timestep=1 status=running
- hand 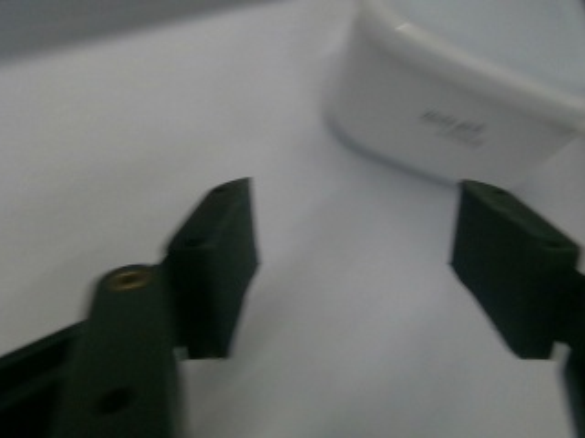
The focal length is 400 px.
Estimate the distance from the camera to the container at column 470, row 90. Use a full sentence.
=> From the lens, the container at column 470, row 90 is about 13.6 cm away.
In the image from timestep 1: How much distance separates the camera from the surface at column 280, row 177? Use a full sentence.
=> The distance from the camera to the surface at column 280, row 177 is 16.6 cm.
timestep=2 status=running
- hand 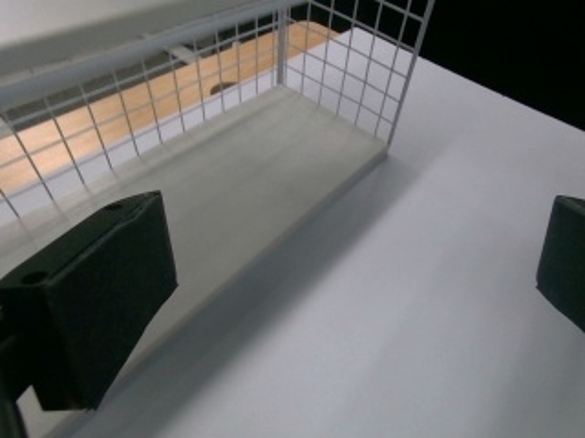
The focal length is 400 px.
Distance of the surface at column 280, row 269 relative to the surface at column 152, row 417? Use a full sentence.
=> The surface at column 280, row 269 lies at a distance from the surface at column 152, row 417 of about 13.0 cm.
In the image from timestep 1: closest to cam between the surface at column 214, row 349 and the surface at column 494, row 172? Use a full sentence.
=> When the surface at column 214, row 349 and the surface at column 494, row 172 are compared by distance to the camera, the closer is the surface at column 214, row 349.
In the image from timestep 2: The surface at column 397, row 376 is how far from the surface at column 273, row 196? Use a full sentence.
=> The Euclidean distance from the surface at column 273, row 196 to the surface at column 397, row 376 measures 17.4 cm.
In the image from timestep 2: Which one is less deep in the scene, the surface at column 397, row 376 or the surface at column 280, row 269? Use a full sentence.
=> Out of the surface at column 397, row 376 and the surface at column 280, row 269, closest to the camera is the surface at column 397, row 376.
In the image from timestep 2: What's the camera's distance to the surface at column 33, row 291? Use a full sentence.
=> The camera is separated from the surface at column 33, row 291 by 5.4 cm.
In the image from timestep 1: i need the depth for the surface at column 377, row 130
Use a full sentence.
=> Measured from the camera, the surface at column 377, row 130 is 16.7 cm away.
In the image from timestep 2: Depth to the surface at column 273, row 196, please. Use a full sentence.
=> The camera sees the surface at column 273, row 196 at a depth of 34.4 cm.
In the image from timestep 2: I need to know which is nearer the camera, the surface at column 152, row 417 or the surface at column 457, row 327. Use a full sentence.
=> The nearer to the camera, of the surface at column 152, row 417 and the surface at column 457, row 327, is the surface at column 152, row 417.
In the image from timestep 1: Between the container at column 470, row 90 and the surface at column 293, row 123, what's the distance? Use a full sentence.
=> The distance separating the container at column 470, row 90 and the surface at column 293, row 123 is roughly 7.9 cm.
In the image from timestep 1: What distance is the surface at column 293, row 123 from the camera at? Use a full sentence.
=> The depth of the surface at column 293, row 123 is 18.5 cm.
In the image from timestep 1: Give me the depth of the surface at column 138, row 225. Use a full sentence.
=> The range from the camera to the surface at column 138, row 225 is 14.2 cm.
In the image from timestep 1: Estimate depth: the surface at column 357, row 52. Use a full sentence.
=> The distance between the lens and the surface at column 357, row 52 is 14.5 cm.
